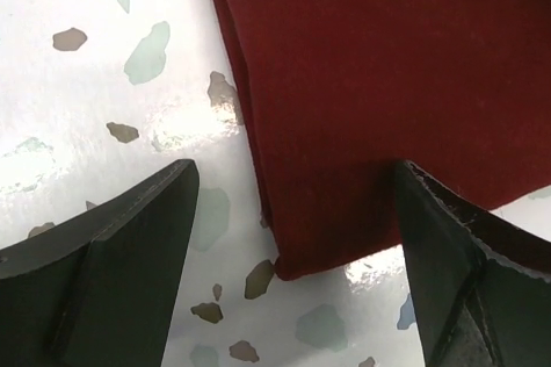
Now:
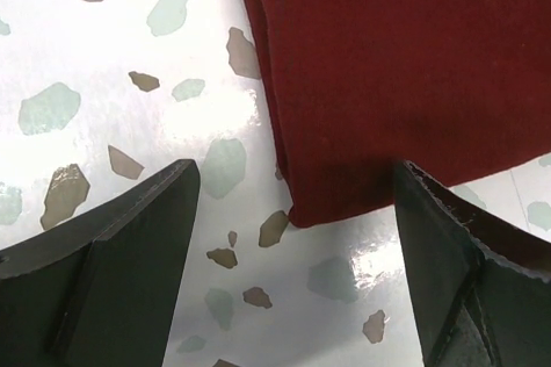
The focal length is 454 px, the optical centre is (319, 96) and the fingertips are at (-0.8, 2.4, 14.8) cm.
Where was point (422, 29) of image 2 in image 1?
[408, 69]
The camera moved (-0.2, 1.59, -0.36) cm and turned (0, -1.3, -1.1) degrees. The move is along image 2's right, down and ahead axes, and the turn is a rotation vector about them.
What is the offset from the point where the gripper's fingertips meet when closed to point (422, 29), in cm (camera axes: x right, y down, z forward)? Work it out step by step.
Match in image 1: (408, 69)
Lens distortion: small
Corrected for the turn = (408, 69) rotated by (0, 1.3, 1.1) degrees = (419, 71)
Disparity in y = 71 − 29 = 42 px
Pixels from centre = 71 − 96 = -25 px
Depth = (focal length × move down − pixels from centre × move ahead) ÷ disparity = (454 × 1.59 − (-25) × (-0.36)) ÷ 42 = (721.86 − 9) ÷ 42 = 712.86 ÷ 42 = 17.0 cm
Right of the camera = (x − centre x) × depth ÷ focal length = (422 − 319) × 17.0 ÷ 454 = 3.9 cm
Down from the camera = (y − centre y) × depth ÷ focal length = (29 − 96) × 17.0 ÷ 454 = -2.5 cm
Offset = (right, down, depth) − fingertips = (3.9, -2.5, 17.0) − (-0.8, 2.4, 14.8) = (4.7, -4.9, 2.2) cm
If I closed now, would that point be between the fingertips? no
